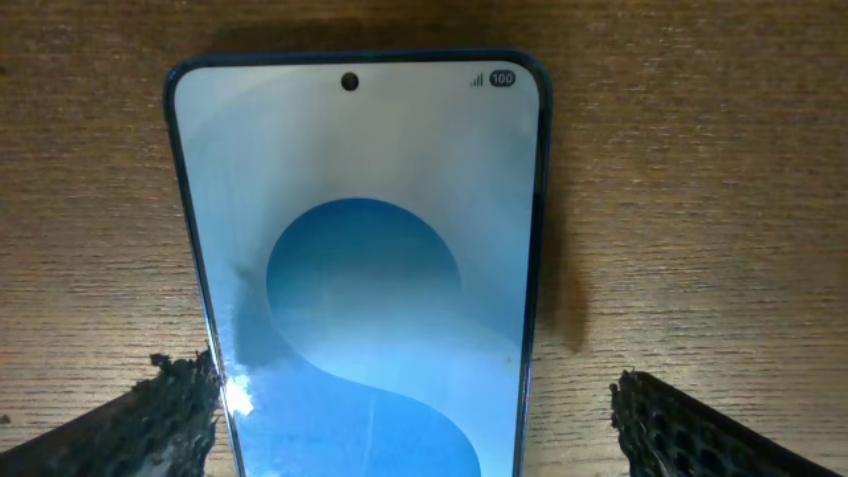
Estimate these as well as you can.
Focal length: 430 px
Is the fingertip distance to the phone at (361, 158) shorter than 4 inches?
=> Yes.
